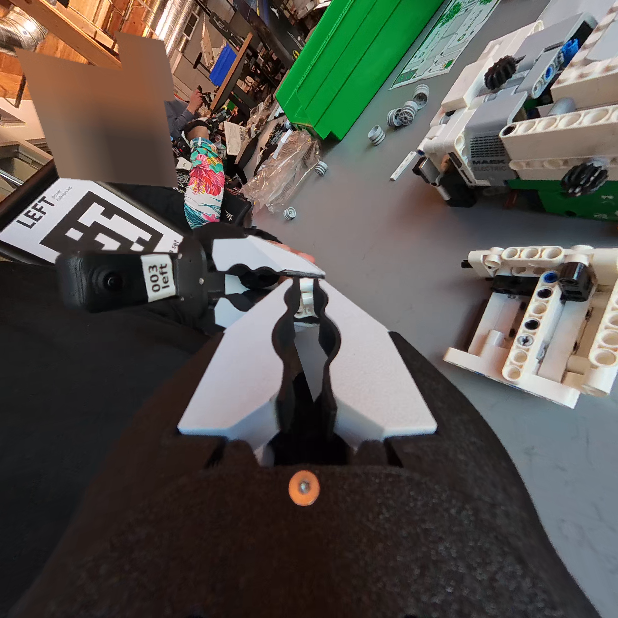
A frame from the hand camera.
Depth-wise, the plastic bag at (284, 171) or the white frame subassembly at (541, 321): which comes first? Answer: The white frame subassembly
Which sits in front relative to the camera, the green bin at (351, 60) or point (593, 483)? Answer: Point (593, 483)
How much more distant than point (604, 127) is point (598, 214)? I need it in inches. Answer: ~1.5 in
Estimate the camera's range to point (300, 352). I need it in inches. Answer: ~11.1 in
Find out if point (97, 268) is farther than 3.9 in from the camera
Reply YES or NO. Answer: YES
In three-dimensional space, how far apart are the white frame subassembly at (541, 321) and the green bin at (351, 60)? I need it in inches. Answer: ~17.5 in
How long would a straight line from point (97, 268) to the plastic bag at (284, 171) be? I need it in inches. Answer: ~15.8 in
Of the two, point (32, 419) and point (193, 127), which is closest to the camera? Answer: Point (32, 419)
